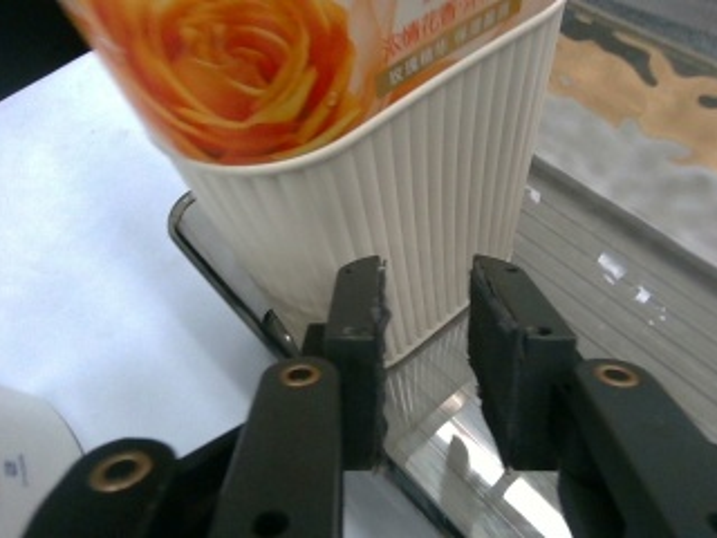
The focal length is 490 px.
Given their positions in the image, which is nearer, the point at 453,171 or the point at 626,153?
the point at 453,171

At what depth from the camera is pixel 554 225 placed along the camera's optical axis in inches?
8.14

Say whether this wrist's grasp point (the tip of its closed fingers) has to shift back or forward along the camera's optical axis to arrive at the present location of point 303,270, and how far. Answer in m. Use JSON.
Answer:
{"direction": "back", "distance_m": 0.018}

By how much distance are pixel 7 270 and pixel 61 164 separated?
6.6 centimetres

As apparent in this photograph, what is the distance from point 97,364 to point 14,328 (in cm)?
4.7

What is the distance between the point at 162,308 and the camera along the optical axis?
21.5 cm

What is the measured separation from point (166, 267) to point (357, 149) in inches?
6.39

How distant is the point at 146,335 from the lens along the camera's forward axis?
0.686ft

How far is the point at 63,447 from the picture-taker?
0.579 feet

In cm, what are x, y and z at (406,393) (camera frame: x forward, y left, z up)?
(17.8, -1.8, -4.6)

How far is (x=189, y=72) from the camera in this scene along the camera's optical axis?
7.0 centimetres

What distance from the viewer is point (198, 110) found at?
7.6cm

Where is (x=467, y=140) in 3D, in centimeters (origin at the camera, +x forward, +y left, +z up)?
(11.0, -2.5, 2.9)

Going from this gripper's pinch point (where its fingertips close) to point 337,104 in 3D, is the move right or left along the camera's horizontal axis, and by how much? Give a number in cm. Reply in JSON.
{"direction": "left", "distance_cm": 1.8}

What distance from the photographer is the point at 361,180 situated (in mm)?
96

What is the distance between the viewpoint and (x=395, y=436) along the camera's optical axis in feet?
0.565

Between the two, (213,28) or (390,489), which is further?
(390,489)

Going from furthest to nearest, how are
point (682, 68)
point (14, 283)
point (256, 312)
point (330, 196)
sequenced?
1. point (14, 283)
2. point (682, 68)
3. point (256, 312)
4. point (330, 196)

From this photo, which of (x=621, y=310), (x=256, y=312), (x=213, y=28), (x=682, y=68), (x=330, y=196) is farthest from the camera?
(x=621, y=310)

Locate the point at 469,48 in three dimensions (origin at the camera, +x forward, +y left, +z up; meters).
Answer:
(0.090, -0.021, 0.042)

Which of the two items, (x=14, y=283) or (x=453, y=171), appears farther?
(x=14, y=283)

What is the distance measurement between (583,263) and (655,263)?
0.092 ft

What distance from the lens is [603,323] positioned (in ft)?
0.597

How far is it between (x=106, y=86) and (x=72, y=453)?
0.720 ft

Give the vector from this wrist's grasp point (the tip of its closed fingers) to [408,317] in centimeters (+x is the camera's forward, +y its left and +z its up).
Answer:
(4.4, -0.1, -0.9)

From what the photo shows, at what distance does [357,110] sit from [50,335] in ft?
0.641

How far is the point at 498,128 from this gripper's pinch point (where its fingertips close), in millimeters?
44
